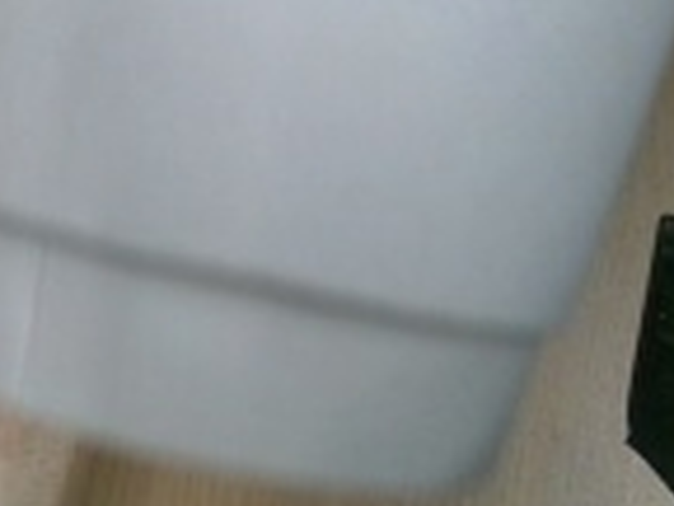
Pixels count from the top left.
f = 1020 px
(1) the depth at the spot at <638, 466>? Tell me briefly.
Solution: Roughly 19.2 centimeters from the viewpoint.
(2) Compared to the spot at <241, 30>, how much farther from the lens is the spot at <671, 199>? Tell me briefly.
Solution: Around 14.1 centimeters deeper.
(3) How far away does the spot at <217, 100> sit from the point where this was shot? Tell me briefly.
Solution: Its depth is about 8.0 centimeters.
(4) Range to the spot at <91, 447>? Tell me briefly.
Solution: Around 16.8 centimeters.
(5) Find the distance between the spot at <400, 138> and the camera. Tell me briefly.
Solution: Its depth is about 8.3 centimeters.
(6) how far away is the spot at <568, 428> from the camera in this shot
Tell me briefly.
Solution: Maybe 19.1 centimeters.
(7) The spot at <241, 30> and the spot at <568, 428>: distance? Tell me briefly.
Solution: Roughly 13.1 centimeters in a straight line.
